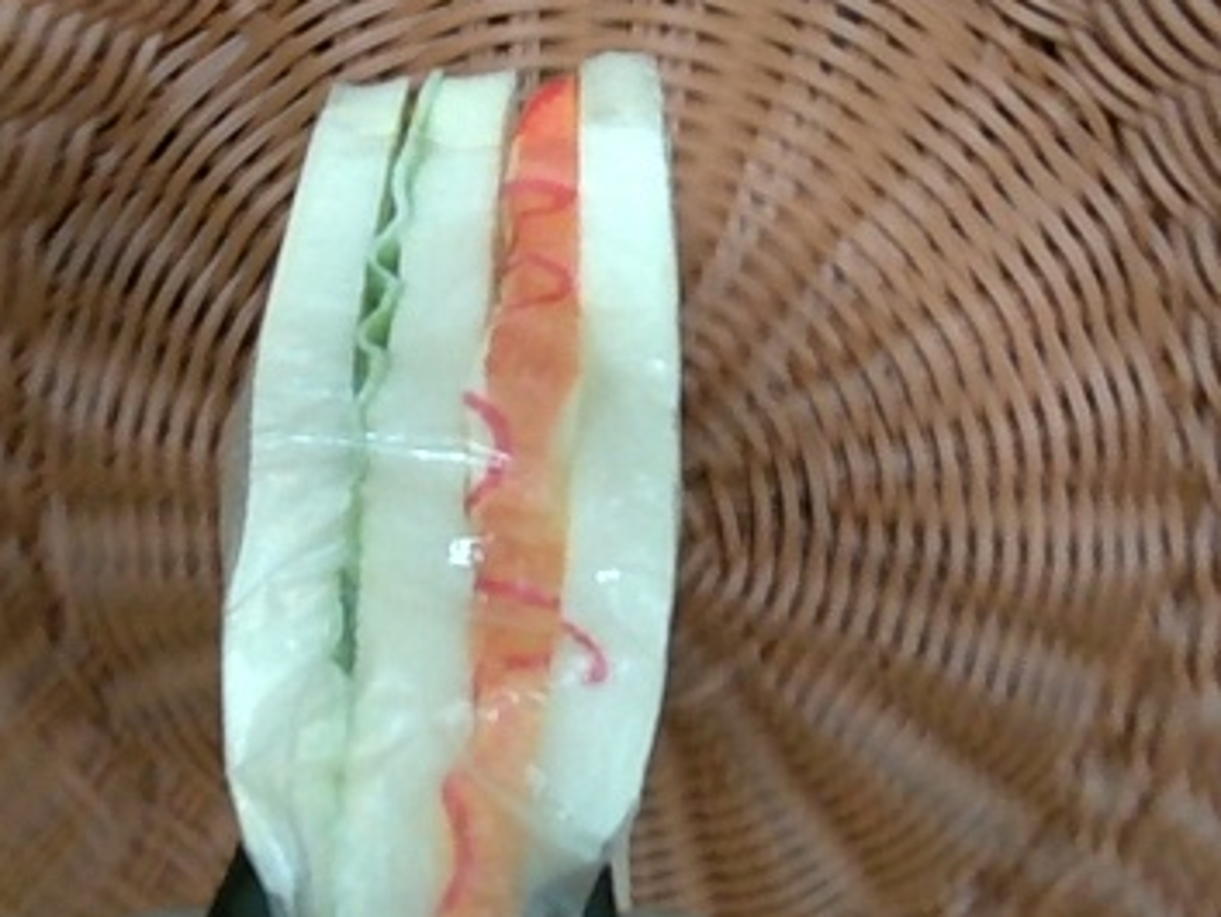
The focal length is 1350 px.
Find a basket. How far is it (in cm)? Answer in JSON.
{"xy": [1084, 268], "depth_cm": 23.2}
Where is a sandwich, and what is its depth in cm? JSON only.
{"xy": [465, 617], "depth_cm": 14.3}
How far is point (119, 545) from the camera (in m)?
0.257
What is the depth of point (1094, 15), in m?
0.213
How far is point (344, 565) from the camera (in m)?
0.146
